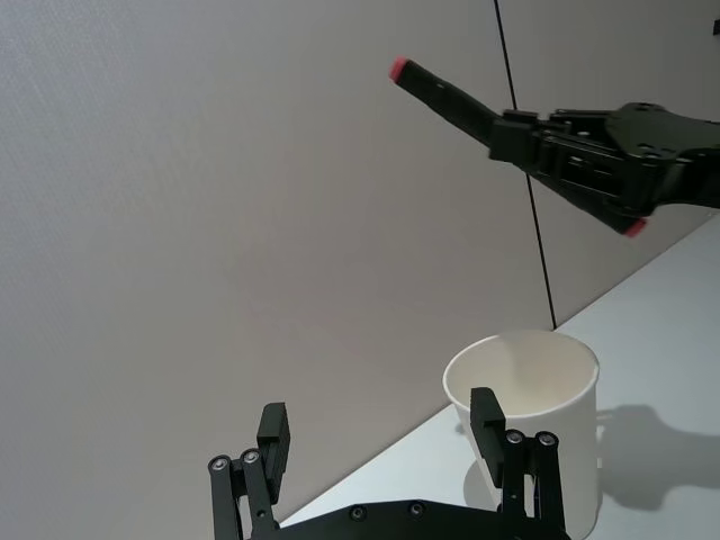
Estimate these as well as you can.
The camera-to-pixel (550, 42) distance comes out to 44 centimetres.
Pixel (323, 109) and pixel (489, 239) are 21 centimetres apart.
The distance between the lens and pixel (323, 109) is 34 centimetres.
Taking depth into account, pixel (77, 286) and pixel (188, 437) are 13 centimetres apart.
